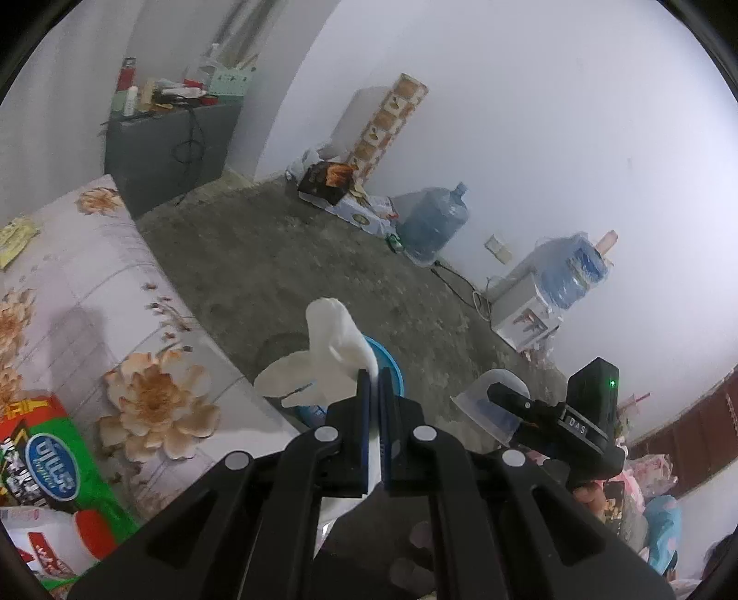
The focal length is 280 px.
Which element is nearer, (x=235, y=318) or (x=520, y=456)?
(x=520, y=456)

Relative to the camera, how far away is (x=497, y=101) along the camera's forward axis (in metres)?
1.068

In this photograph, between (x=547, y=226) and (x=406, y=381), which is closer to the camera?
(x=406, y=381)

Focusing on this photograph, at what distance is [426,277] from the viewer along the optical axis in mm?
1493

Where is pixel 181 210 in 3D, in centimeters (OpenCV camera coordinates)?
(-75.9, -40.4, 91.1)

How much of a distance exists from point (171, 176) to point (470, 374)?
1.515m

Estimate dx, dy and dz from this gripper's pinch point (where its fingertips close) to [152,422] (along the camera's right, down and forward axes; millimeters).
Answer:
(-193, 65, 54)

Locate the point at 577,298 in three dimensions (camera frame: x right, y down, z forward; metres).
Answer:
(1.116, -0.066, 1.224)

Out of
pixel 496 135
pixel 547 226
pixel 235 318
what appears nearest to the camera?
pixel 235 318

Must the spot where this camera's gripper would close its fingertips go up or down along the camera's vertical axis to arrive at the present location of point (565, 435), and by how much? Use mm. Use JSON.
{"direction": "down", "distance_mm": 80}

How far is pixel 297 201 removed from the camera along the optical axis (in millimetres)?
1315

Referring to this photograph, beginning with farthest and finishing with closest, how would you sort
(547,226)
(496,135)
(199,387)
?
1. (547,226)
2. (496,135)
3. (199,387)

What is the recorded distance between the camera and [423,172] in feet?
4.741

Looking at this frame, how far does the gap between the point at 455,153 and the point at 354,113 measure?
0.639 metres

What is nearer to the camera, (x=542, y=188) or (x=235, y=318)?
(x=235, y=318)

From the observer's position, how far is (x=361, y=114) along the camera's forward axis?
4.511 ft

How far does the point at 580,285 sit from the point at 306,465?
1.563 metres

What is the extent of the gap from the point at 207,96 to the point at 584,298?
7.114ft

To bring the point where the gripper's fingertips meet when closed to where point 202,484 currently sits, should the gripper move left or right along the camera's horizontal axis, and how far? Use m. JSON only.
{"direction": "left", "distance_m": 0.041}

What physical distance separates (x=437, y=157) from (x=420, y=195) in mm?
252

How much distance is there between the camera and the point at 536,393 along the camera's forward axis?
1427 millimetres

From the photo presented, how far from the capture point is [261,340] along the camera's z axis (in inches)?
31.99

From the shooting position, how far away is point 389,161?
1473mm

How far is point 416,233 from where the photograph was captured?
1456 millimetres

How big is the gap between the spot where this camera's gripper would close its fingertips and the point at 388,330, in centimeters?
98.4

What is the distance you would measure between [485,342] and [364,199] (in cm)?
99.7

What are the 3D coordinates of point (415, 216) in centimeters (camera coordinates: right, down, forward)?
(24.8, -50.2, 144.4)
